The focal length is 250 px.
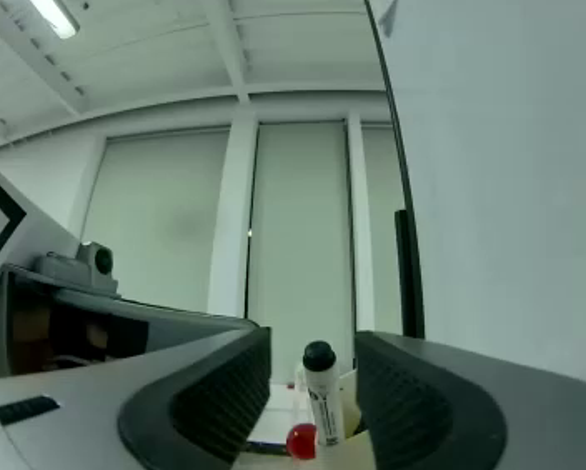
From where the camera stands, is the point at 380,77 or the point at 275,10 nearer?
the point at 275,10

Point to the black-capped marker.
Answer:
[320,379]

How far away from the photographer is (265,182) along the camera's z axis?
6.461 ft

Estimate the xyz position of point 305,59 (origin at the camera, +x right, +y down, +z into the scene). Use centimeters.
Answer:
(8.5, -138.2, 169.7)

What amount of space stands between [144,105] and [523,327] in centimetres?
273.0

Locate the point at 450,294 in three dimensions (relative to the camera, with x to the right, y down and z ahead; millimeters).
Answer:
(130, 53, 189)

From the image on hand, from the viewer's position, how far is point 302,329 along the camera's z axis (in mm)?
1766

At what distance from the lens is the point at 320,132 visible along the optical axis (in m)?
2.001

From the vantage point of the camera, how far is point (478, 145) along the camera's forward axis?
136mm

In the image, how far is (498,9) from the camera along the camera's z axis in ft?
0.264

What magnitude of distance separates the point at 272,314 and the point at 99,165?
7.503 ft

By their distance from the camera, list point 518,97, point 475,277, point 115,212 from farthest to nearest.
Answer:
1. point 115,212
2. point 475,277
3. point 518,97

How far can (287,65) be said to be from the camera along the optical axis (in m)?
1.775

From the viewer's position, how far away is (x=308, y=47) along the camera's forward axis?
5.227 ft

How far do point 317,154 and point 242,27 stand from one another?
114.1 cm

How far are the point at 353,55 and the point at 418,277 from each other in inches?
79.32

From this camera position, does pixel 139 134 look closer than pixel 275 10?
No

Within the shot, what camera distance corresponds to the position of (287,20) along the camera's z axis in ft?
4.570
